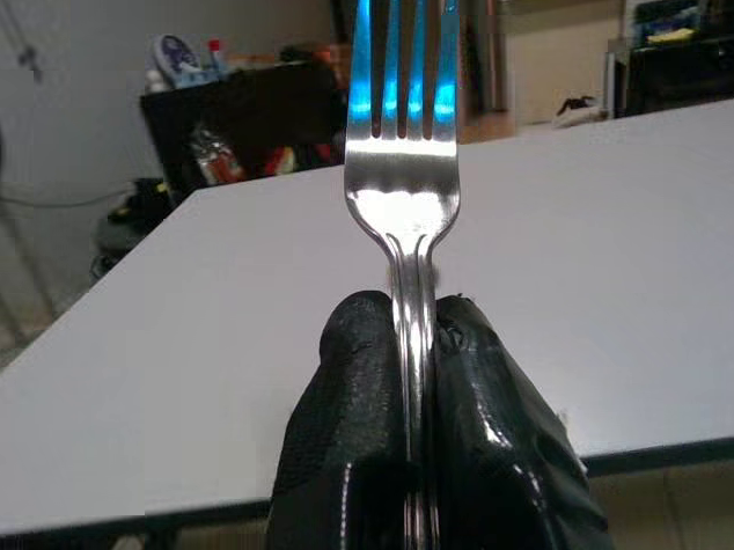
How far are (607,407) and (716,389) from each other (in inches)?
2.25

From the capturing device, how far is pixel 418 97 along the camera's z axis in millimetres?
112

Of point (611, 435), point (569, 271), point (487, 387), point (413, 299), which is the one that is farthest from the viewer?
point (569, 271)

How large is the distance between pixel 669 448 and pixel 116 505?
279mm

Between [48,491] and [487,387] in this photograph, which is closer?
[487,387]

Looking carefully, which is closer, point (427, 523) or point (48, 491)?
point (427, 523)

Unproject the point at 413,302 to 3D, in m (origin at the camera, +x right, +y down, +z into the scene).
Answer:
(0.009, 0.005, 0.090)

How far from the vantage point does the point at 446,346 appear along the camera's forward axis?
0.238 ft

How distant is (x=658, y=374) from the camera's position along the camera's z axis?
25.8 centimetres

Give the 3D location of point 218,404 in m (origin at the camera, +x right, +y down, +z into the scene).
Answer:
(-0.095, 0.083, 0.301)

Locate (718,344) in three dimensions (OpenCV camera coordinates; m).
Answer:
(0.204, 0.040, 0.270)

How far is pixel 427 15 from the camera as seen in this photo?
4.49 inches

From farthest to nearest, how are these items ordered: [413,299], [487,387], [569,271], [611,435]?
[569,271] → [611,435] → [413,299] → [487,387]

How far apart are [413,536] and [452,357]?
0.083 ft

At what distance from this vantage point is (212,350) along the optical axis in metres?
0.357

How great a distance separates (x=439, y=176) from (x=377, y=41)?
3.6 cm

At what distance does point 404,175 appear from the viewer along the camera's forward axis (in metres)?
0.111

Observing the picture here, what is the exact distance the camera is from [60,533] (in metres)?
0.242

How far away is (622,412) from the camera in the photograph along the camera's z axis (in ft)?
0.786

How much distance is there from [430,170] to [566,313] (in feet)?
0.808

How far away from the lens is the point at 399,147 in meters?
0.112

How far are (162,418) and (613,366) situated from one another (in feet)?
0.903

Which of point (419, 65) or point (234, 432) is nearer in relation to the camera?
point (419, 65)
